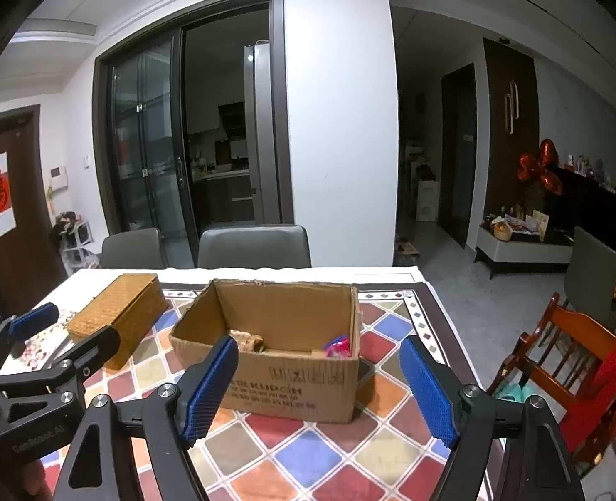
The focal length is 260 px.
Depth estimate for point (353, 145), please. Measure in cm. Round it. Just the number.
127
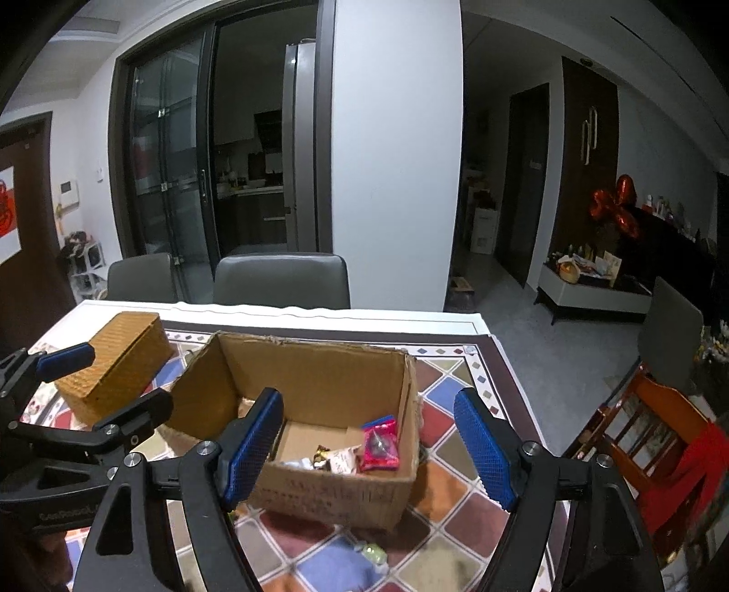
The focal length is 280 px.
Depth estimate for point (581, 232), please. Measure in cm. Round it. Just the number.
182
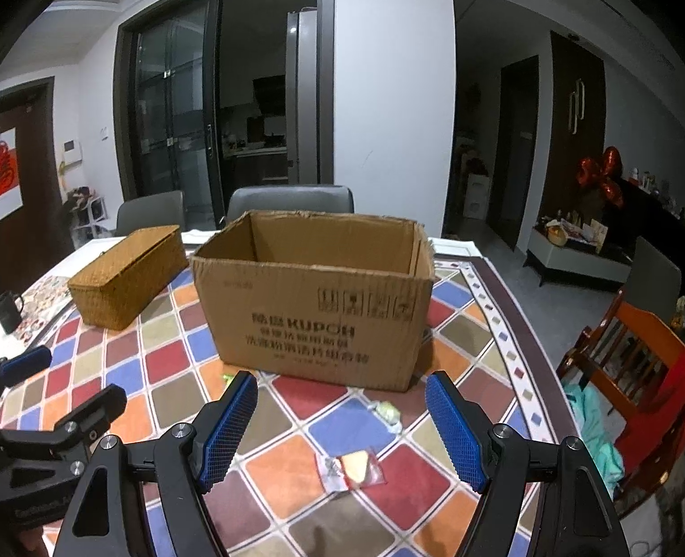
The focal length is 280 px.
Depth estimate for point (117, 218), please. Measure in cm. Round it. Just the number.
84
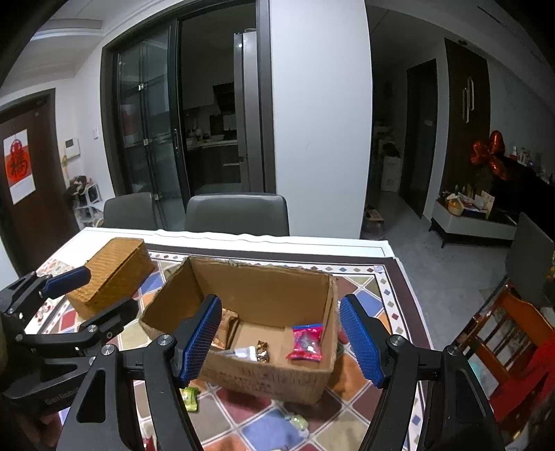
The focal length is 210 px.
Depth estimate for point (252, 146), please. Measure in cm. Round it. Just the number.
141
